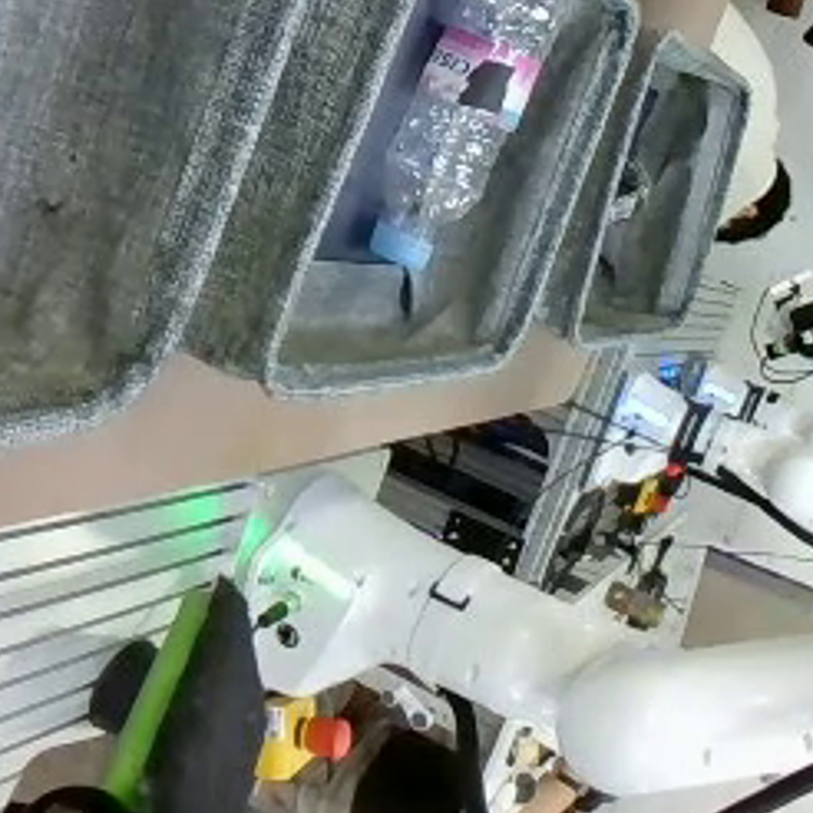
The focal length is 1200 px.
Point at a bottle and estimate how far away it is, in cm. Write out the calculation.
Position in the image: (484, 67)
Endpoints: (416, 92), (508, 131)
Size in pixels = √((508 − 416)² + (131 − 92)²) = 100 px
Real size ≈ 5.0 cm
Distance = focal length × real size ÷ size in pixels = 1200 × 5.0 ÷ 100 = 60.0 cm
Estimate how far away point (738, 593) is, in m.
2.83
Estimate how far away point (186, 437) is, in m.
0.55
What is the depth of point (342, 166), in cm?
41.2
